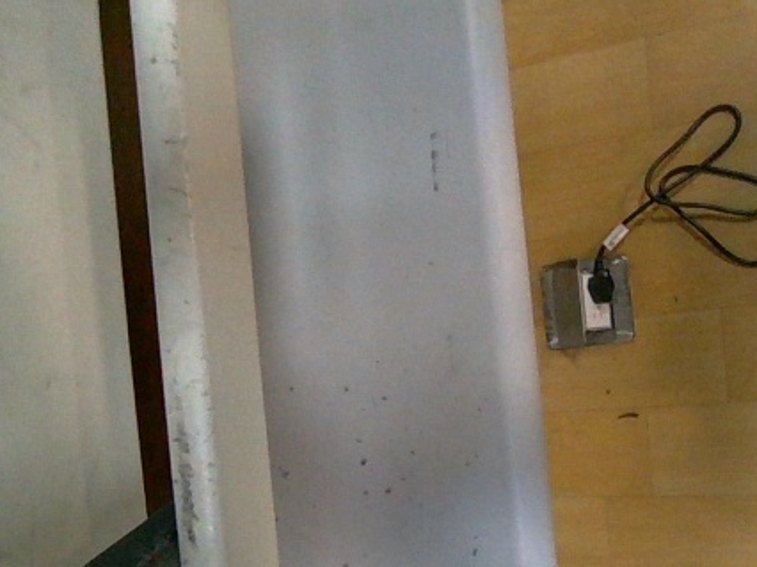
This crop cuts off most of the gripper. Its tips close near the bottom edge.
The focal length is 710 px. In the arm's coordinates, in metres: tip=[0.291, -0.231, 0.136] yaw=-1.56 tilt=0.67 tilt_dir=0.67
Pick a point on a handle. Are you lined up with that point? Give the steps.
Handle: at (205, 402)
Spot straight below the gripper: (736, 407)
Error right in the picture ≈ -0.029 m
Error up in the picture ≈ 0.019 m
Picture right, in the arm's axes = (cos(yaw), sin(yaw)) = (cos(-1.56), sin(-1.56)) = (0.011, -1.000)
Picture up, in the arm's axes = (-sin(yaw), cos(yaw)) = (1.000, 0.011)
Move = error right * picture right + error up * picture up = -0.029 * (0.011, -1.000) + 0.019 * (1.000, 0.011) = (0.019, 0.029) m
Goal = tip + move = (0.291, -0.231) + (0.019, 0.029) = (0.310, -0.202) m
Distance to move = sqrt(0.019^2 + 0.029^2) = 0.035 m
Lined up (within 0.02 m)? 0.035 >= 0.02, so no
